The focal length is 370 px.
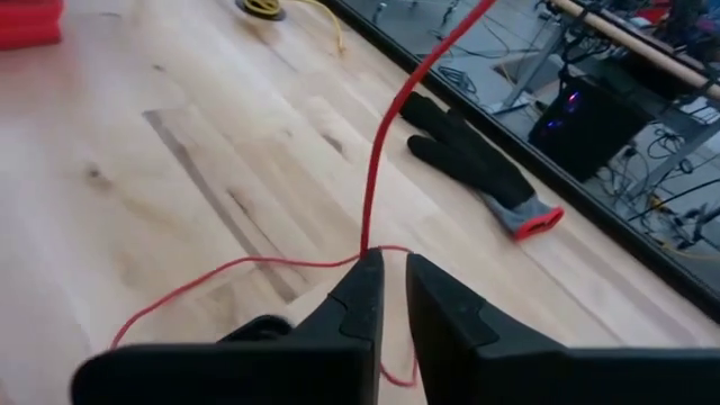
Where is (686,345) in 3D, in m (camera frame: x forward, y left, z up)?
(0.337, -0.303, -0.132)

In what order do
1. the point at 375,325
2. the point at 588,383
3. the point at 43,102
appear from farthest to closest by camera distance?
the point at 43,102, the point at 375,325, the point at 588,383

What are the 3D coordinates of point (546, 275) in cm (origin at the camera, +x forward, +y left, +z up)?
(32.7, -16.6, -6.4)

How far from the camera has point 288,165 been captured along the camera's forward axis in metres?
0.303

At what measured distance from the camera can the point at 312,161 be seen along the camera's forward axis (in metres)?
0.317

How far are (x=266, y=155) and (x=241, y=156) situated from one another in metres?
0.020

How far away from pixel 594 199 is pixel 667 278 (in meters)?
0.109

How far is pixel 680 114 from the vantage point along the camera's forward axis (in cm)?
198.1

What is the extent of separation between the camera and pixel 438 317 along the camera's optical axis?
0.246 ft

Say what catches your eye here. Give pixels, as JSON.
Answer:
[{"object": "single red cord", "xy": [368, 214]}]

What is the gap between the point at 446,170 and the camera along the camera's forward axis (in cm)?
37.5

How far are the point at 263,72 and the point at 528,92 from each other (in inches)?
122.41

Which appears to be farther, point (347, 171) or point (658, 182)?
point (658, 182)

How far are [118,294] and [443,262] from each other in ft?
0.716

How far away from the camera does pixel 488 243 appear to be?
0.328 metres

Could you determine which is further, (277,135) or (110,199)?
(277,135)

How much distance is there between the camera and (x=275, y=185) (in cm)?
28.3

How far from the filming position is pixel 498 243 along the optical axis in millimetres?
333
